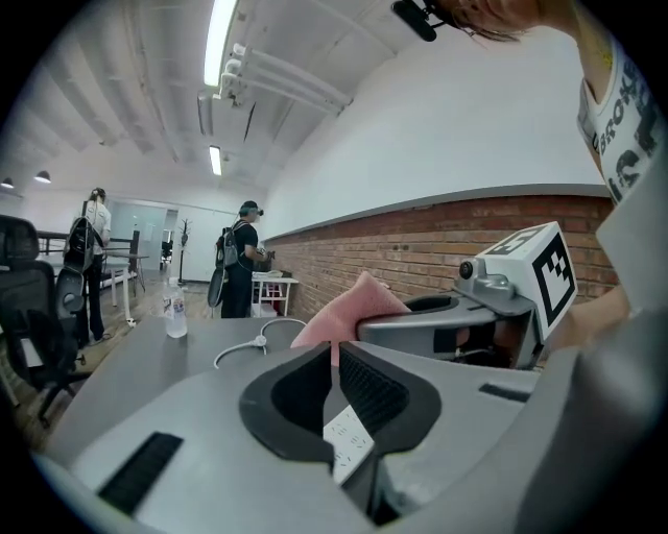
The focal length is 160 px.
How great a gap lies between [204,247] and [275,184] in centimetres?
279.5

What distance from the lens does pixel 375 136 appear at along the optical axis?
3.149 feet

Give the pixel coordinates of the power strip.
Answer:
(348,443)

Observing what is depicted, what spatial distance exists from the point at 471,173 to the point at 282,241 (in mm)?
2962

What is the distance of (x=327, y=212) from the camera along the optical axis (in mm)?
1402

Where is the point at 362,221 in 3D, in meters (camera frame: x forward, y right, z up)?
(1.204, 0.223, 0.335)

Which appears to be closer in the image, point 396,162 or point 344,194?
point 396,162

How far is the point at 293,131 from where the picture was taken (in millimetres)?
2210

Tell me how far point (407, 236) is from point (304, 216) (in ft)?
4.328

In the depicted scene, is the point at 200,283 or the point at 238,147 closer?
the point at 238,147

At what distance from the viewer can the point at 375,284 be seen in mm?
123

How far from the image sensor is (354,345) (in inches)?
3.77

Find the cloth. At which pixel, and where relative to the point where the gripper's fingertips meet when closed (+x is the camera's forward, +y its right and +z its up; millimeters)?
[350, 308], offset (13, 5, 18)

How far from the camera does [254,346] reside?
0.463 meters

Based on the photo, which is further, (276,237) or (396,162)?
(276,237)

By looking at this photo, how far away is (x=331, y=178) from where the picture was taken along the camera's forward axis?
1411 mm

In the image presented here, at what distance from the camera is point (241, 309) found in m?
1.710

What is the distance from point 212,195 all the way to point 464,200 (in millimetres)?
5602

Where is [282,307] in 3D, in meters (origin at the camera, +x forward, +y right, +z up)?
(2.173, -0.749, -0.622)
